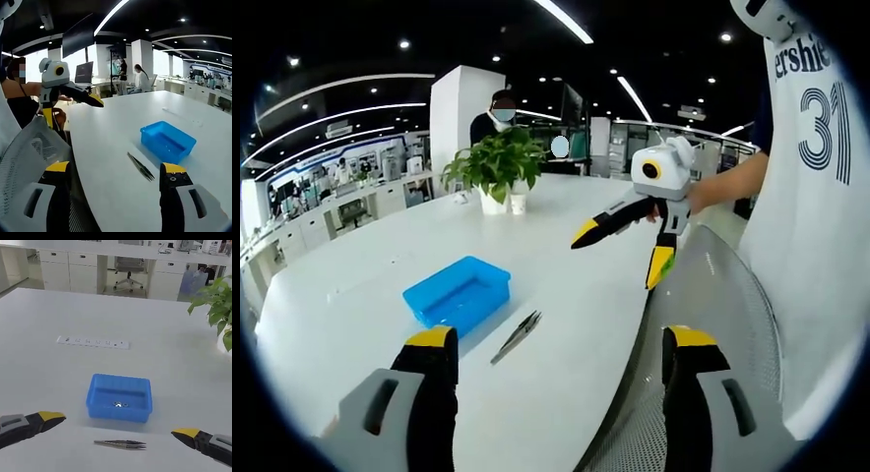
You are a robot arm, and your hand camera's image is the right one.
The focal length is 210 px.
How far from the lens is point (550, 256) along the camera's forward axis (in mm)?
510

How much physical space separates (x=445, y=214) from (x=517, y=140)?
44.7 centimetres

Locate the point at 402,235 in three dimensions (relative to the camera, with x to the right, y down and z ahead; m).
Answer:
(-0.561, -0.009, 0.601)

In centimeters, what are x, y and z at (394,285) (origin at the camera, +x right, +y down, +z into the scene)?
(-36.9, 10.8, 35.6)

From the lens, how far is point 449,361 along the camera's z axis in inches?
2.87

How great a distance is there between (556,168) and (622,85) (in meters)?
3.158

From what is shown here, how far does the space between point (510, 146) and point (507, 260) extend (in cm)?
45.3

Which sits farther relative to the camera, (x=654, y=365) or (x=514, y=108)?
(x=514, y=108)

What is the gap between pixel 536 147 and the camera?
724mm

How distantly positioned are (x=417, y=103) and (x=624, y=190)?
5229mm

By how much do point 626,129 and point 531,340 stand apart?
5.882 metres

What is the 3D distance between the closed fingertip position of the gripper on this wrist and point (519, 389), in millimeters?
161

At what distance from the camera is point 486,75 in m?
2.604

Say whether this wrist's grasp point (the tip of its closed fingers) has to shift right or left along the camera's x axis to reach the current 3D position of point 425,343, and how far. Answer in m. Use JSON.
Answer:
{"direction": "left", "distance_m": 0.066}

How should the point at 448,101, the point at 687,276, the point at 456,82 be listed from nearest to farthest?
the point at 687,276 → the point at 456,82 → the point at 448,101

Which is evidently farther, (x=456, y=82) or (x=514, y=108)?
(x=456, y=82)

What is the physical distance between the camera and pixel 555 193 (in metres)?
1.161

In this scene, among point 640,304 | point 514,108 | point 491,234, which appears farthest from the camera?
point 514,108

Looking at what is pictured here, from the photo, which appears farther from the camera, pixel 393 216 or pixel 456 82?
pixel 456 82

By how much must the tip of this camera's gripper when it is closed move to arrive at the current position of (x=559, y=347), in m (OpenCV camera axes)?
(-0.001, 0.098, 0.151)

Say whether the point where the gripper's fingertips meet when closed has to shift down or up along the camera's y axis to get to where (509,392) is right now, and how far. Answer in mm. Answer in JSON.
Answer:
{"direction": "down", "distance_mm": 129}

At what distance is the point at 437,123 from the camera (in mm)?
2764

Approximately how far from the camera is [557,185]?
141.3 cm

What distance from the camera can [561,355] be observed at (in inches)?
10.02

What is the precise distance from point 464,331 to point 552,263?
10.08 inches

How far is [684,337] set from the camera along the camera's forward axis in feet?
0.273

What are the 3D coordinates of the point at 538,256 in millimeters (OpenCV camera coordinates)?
(-49, 47, 506)
